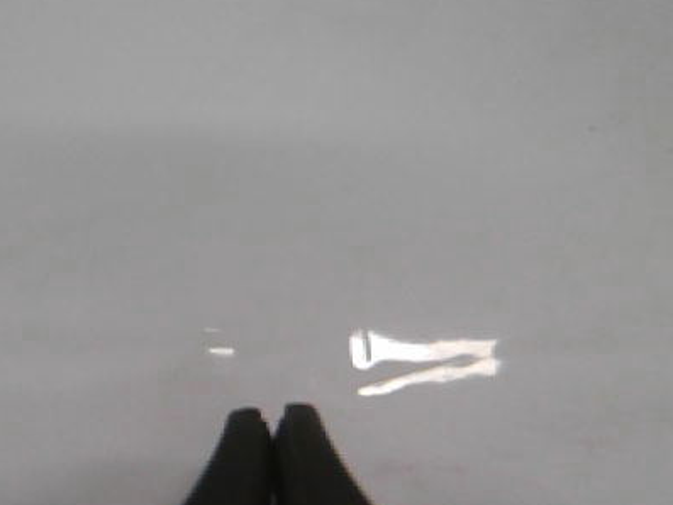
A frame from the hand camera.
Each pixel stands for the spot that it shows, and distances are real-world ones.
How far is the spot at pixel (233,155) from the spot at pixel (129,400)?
Approximately 4.9cm.
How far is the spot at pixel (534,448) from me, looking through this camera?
Looks like 15.1cm.
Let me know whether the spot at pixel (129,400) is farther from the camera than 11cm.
Yes.
